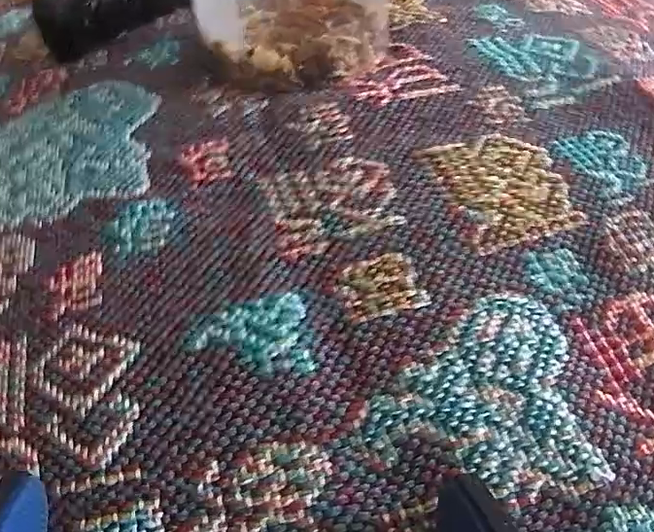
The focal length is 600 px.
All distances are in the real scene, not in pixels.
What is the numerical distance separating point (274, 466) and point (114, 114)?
168 mm

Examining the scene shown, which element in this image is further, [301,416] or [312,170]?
[312,170]

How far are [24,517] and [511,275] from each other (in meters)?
0.134

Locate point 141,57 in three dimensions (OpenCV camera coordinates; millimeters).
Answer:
(-86, -102, 267)

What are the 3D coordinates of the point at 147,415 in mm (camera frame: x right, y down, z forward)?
(-43, 36, 137)

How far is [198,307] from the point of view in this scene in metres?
0.160

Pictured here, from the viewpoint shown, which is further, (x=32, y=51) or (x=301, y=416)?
(x=32, y=51)

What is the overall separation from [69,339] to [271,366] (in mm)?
59

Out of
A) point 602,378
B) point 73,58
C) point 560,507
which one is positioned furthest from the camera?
point 73,58

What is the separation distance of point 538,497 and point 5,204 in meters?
0.200

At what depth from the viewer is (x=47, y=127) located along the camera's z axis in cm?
23.3

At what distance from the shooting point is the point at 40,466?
129 mm

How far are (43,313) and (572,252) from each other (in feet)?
0.515

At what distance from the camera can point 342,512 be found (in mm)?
119

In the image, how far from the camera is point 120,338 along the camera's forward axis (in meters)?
0.154

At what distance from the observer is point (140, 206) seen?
0.190 meters

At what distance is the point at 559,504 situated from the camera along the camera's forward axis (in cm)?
11.7

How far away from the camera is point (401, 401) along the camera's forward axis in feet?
0.450

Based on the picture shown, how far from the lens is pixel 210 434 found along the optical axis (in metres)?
0.133

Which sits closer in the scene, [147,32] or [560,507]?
[560,507]

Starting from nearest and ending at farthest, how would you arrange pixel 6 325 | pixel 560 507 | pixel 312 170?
pixel 560 507
pixel 6 325
pixel 312 170

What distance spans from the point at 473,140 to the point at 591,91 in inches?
2.72

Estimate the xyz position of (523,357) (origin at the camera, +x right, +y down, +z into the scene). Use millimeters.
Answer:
(49, 22, 143)
